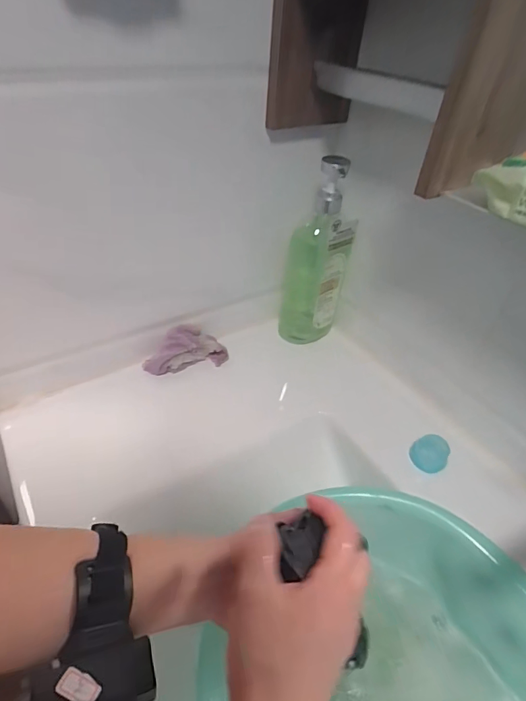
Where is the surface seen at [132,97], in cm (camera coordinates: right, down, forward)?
(-12.9, -25.0, 41.6)

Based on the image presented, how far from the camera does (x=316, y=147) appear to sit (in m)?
0.562

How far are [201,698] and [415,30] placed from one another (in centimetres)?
69.2

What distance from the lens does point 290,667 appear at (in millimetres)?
220

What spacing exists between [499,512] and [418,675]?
20.4cm

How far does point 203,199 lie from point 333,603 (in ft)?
1.584

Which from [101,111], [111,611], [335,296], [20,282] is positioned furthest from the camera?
[335,296]

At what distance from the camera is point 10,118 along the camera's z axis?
0.370m

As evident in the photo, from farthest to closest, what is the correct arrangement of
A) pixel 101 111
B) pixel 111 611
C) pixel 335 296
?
pixel 335 296 → pixel 101 111 → pixel 111 611

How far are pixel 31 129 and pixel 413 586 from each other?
620 mm

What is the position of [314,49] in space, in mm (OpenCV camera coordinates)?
(58, -344, 482)

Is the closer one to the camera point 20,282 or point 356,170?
point 20,282

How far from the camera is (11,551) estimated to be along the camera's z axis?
272mm

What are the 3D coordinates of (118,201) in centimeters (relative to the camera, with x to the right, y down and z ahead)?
(-17.0, -17.5, 49.7)

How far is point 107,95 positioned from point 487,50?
32.4 cm

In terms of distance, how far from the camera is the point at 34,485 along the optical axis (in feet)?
1.807

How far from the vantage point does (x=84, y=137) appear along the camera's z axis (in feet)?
1.367

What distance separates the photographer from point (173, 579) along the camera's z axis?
305mm

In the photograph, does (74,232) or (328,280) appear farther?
(328,280)

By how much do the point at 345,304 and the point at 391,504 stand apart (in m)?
0.316

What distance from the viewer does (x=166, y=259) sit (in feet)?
1.925

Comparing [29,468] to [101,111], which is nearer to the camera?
[101,111]

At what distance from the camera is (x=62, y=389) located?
1.849 feet
